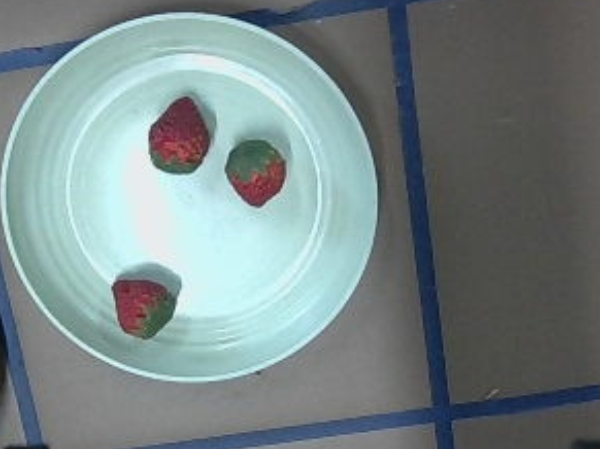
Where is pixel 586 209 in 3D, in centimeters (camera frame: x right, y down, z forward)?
(15.4, -0.8, 53.1)

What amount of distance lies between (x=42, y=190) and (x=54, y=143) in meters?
0.03

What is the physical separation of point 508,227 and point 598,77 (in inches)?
3.60

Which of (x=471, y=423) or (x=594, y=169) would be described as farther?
(x=471, y=423)

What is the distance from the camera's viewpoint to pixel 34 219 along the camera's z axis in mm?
515

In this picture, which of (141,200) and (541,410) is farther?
(541,410)

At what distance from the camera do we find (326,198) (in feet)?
1.70

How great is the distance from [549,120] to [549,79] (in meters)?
0.02

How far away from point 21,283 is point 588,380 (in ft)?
1.07

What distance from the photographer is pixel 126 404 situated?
558 mm

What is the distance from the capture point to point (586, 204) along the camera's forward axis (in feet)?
1.74

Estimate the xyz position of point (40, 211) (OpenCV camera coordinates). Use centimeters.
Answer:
(-14.1, -0.7, 51.5)

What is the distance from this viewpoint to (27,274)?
51.2 cm

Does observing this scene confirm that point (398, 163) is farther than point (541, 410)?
No

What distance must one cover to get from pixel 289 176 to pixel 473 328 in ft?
0.45

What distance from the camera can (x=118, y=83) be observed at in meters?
0.50

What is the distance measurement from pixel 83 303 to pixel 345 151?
0.17m

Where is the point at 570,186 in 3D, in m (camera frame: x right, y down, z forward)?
(0.145, -0.020, 0.528)

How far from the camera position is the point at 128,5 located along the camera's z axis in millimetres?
501

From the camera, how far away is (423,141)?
0.52m

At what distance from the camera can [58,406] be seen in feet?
1.83
